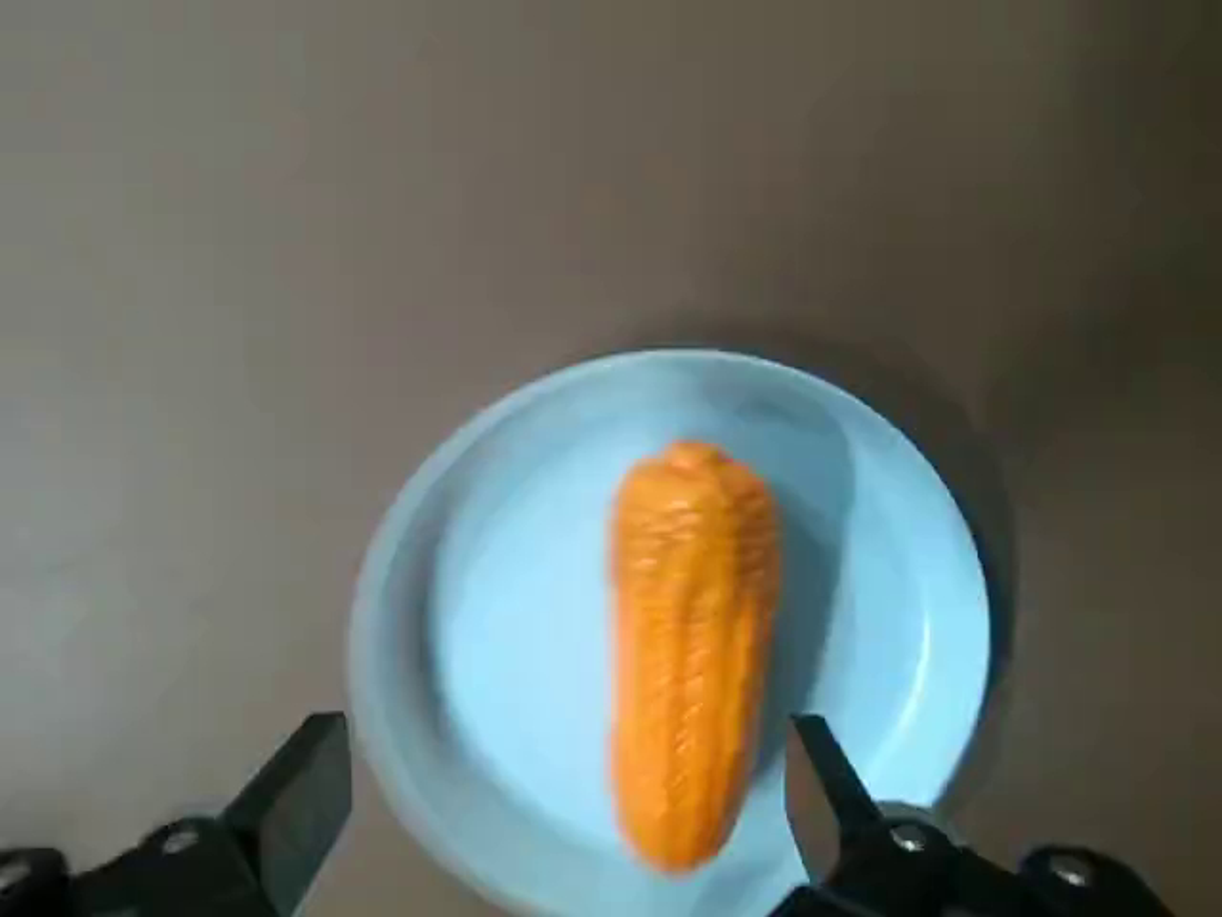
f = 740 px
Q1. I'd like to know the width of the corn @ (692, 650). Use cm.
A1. About 3.9cm

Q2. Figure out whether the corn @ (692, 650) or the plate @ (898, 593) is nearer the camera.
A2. The corn

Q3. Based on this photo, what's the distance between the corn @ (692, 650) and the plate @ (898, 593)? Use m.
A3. About 0.077m

